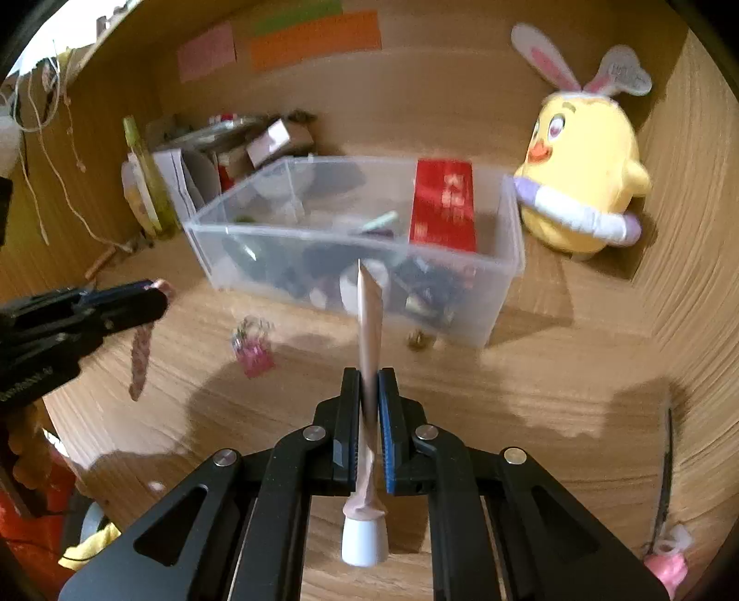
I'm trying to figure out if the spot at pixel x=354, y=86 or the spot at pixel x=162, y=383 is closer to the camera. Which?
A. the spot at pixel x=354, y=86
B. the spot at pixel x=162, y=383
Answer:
B
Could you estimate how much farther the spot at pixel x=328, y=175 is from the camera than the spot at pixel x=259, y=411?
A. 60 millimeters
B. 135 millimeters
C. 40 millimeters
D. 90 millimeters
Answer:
B
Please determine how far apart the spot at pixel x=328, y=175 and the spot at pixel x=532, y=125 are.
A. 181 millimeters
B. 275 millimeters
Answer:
B
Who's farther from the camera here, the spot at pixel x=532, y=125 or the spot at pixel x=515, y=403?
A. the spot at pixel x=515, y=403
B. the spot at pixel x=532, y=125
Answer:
B
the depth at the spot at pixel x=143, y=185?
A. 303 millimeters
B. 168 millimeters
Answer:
A
